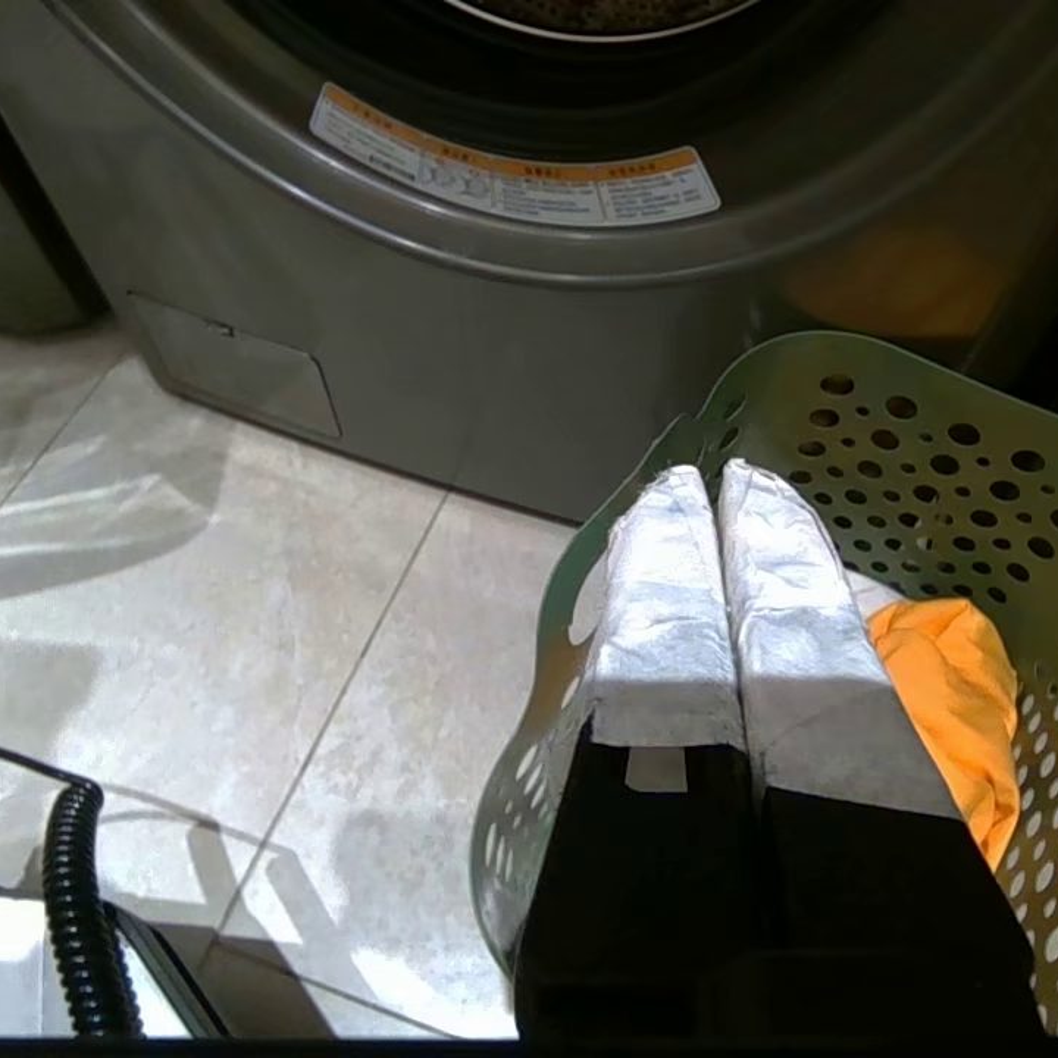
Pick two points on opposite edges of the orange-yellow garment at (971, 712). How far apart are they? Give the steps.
Physical size: about 13.9 cm
Endpoints: (916, 602), (1019, 807)
Size in pixels = sqrt((1019 - 916)^2 + (807 - 602)^2) = 229 px
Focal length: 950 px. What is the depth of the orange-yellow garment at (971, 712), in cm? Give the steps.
Distance from the camera = focal length * physical size / size in pixels = 950 * 13.9 / 229 = 57.7 cm
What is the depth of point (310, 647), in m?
0.73
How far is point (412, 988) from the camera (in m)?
0.62
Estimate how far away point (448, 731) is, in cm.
71.1
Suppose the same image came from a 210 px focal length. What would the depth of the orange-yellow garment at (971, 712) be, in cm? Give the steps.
Distance from the camera = focal length * physical size / size in pixels = 210 * 13.9 / 229 = 12.7 cm
